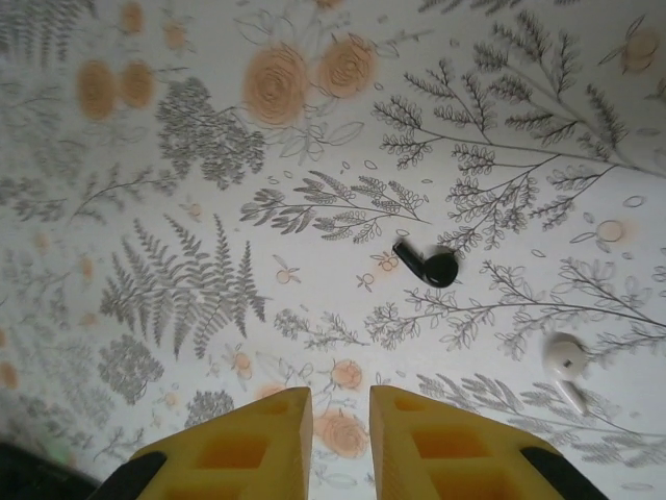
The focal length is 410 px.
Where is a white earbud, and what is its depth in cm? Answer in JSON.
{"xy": [565, 359], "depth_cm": 17.2}
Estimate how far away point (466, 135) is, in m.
0.180
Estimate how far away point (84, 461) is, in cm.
36.0
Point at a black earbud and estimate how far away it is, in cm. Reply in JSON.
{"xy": [438, 271], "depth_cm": 19.1}
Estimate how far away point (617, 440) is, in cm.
17.4
